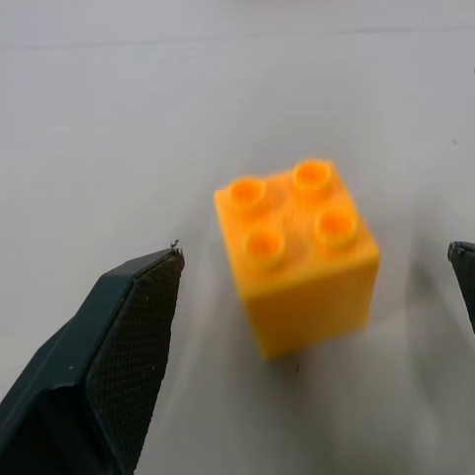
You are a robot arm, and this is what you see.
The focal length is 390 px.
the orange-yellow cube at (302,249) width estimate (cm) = 3.3
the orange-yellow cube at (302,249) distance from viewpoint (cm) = 9.1
